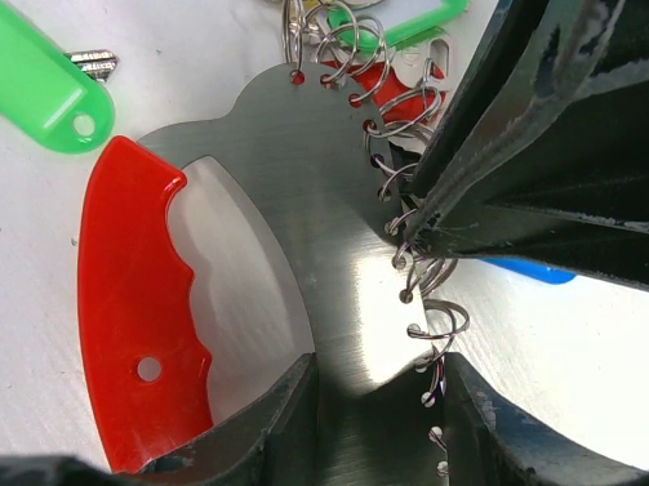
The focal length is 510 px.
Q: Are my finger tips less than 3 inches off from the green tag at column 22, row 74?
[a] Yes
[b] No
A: b
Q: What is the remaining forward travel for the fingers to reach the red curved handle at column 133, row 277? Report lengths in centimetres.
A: 0.9 centimetres
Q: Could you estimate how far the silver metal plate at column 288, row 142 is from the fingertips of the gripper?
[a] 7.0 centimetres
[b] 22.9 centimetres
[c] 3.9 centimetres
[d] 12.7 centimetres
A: a
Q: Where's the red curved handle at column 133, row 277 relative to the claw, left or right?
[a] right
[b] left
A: b
